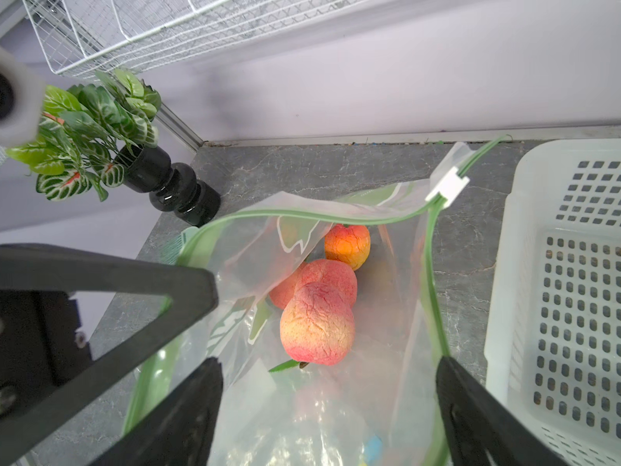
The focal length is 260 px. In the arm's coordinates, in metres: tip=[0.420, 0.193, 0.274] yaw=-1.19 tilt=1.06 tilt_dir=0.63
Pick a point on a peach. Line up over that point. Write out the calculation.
Peach: pixel (318, 329)
Where the gripper would land: (417, 390)
Error right in the image ≈ -0.064 m
Error up in the image ≈ 0.043 m
Image right, in the arm's axes = (cos(yaw), sin(yaw)) = (cos(-1.19), sin(-1.19)) = (0.372, -0.928)
Image up, in the arm's axes = (-sin(yaw), cos(yaw)) = (0.928, 0.372)
Move = error right × image right + error up × image up = -0.064 × (0.372, -0.928) + 0.043 × (0.928, 0.372) = (0.016, 0.075) m
Target = tip + move = (0.420, 0.193) + (0.016, 0.075) = (0.436, 0.268) m
Distance to move = √(0.016² + 0.075²) = 0.077 m
Already lined up (within 0.02 m)? 0.077 ≥ 0.02, so no
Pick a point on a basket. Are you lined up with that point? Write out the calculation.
Basket: pixel (592, 335)
Where the gripper would land: (417, 390)
Error right in the image ≈ 0.173 m
Error up in the image ≈ 0.043 m
Image right, in the arm's axes = (cos(yaw), sin(yaw)) = (cos(-1.19), sin(-1.19)) = (0.372, -0.928)
Image up, in the arm's axes = (-sin(yaw), cos(yaw)) = (0.928, 0.372)
Move = error right × image right + error up × image up = 0.173 × (0.372, -0.928) + 0.043 × (0.928, 0.372) = (0.104, -0.145) m
Target = tip + move = (0.420, 0.193) + (0.104, -0.145) = (0.524, 0.048) m
Distance to move = √(0.104² + (-0.145)²) = 0.178 m
Lined up (within 0.02 m)? 0.178 ≥ 0.02, so no
